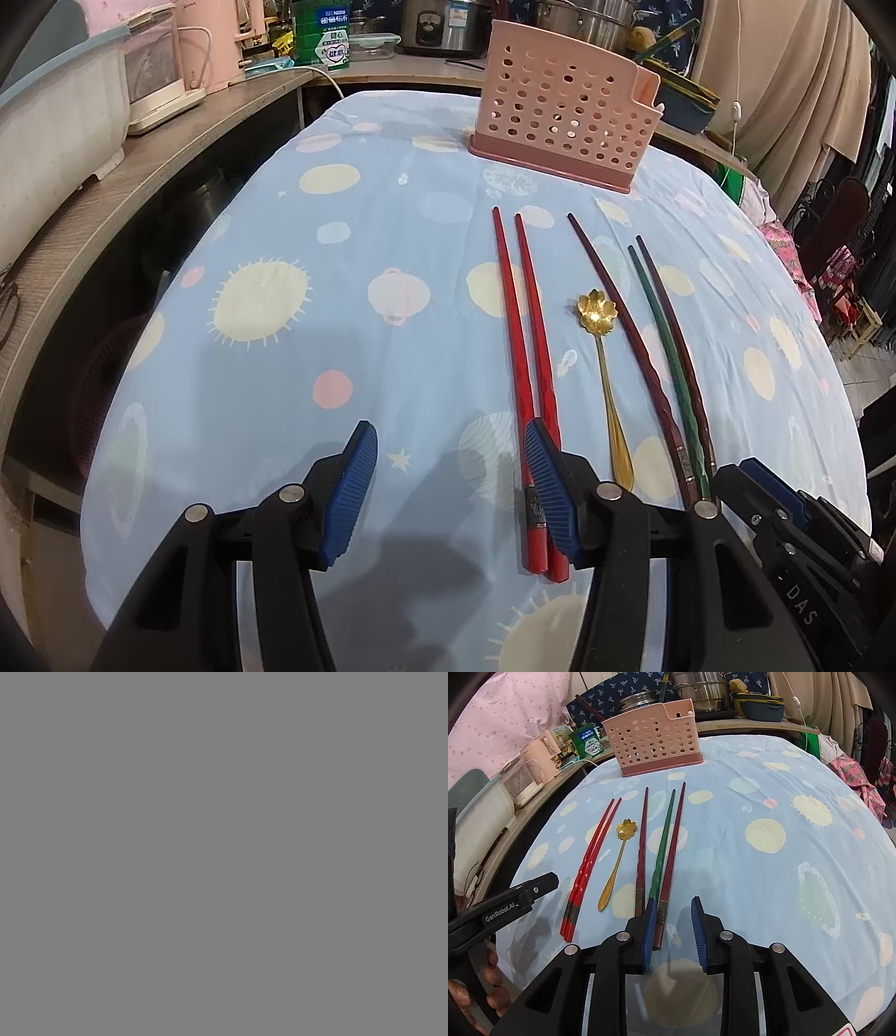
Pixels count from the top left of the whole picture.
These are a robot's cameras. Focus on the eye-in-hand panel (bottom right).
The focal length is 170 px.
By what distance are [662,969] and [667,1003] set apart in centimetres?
2.7

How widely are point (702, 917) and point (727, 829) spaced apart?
4.43 inches

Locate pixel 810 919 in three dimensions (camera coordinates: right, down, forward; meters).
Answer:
(0.107, 0.046, 0.098)

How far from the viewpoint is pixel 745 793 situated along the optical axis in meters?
0.209

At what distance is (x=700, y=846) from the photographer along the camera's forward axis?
170 mm

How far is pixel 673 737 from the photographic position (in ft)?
0.902

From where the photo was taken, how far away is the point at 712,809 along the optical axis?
0.664 feet

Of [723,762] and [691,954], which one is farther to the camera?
[723,762]

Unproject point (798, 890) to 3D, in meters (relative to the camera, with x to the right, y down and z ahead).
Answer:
(0.104, 0.025, 0.115)

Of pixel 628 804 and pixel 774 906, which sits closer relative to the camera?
pixel 774 906

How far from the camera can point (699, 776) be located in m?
0.266

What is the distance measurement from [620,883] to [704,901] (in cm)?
8.5

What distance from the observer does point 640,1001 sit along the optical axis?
9.3 centimetres

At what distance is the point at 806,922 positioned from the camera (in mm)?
98

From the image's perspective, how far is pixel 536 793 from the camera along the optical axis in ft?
1.648

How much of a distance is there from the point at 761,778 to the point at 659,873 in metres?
0.216

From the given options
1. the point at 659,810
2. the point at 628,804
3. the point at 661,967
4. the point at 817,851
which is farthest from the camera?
the point at 628,804
